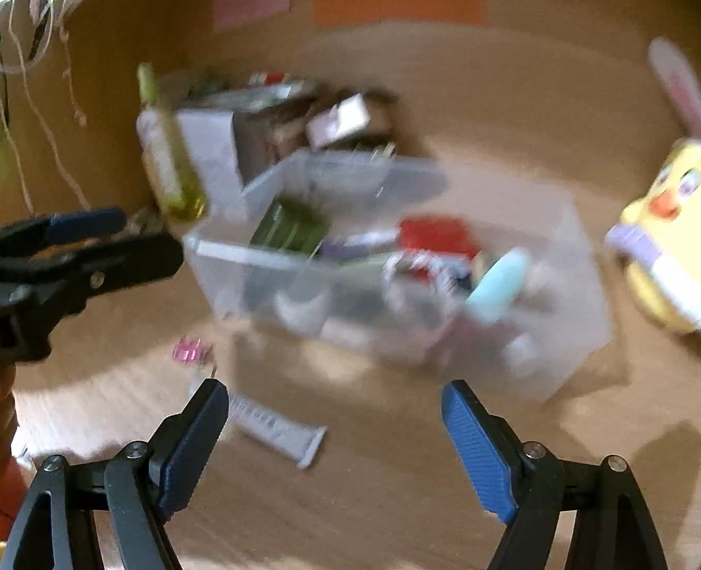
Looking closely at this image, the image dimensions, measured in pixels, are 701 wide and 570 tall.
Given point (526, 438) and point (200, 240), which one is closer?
point (526, 438)

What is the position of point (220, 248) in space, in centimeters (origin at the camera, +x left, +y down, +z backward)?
(7.9, -2.3, -18.5)

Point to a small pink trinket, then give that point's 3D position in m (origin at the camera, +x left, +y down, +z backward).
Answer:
(190, 350), at (0.122, 0.049, -0.220)

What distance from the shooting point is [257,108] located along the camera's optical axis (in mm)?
278

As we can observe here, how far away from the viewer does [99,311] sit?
0.863ft

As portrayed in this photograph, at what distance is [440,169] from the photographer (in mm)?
254

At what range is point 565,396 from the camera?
6.68 inches

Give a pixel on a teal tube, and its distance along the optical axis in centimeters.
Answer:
[497, 285], 18.3 centimeters

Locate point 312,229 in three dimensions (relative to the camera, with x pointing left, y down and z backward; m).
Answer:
(0.023, -0.033, -0.188)

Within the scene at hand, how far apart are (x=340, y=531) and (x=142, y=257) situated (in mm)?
156

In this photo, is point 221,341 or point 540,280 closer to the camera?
point 221,341

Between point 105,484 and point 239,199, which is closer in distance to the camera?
point 105,484

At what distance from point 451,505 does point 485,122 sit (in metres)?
0.35

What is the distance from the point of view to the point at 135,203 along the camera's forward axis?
42.0cm

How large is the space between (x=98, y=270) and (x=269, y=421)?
0.437 ft

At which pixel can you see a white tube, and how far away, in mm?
(277, 428), 173 mm

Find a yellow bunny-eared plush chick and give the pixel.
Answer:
(687, 248)

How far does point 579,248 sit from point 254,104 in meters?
0.32

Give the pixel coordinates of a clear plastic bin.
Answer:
[583, 290]

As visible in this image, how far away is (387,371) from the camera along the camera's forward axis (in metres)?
0.20

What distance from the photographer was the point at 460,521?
12.5 cm

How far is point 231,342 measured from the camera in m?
0.23
